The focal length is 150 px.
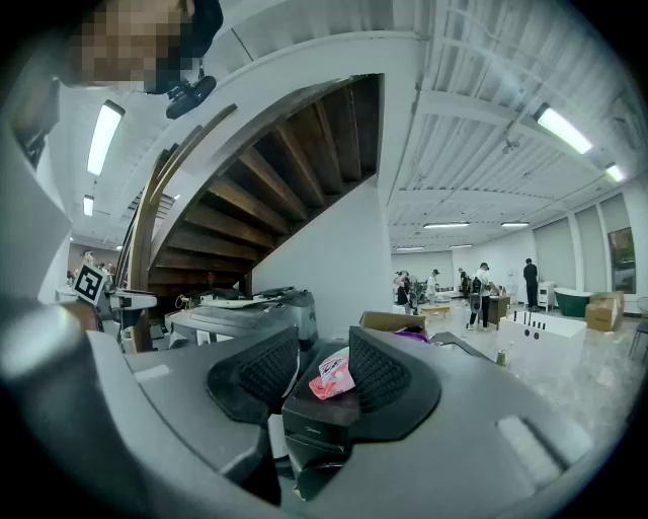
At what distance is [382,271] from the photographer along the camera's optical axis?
1727mm

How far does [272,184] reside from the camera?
3.568ft

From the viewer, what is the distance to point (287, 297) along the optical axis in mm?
1266

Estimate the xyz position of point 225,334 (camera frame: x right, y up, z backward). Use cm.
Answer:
(-41.4, -33.0, -53.0)

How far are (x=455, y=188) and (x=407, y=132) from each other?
1.862 metres

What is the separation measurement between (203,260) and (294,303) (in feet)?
3.515

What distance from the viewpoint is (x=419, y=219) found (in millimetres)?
3460

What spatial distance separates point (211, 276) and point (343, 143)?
70.02 inches

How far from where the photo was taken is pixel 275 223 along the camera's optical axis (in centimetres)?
155.0

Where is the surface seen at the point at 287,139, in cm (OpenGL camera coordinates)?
(-24.3, 73.6, -83.1)

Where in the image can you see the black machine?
(314, 426)

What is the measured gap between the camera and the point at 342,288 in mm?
1757

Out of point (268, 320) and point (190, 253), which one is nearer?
point (268, 320)

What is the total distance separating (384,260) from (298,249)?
3.422 feet

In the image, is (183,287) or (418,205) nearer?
(183,287)

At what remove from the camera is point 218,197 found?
898 mm

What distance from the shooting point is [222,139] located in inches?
30.40

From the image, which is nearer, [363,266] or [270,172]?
[270,172]

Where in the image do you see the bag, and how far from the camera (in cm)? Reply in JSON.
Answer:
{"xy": [331, 374], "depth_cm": 43.3}
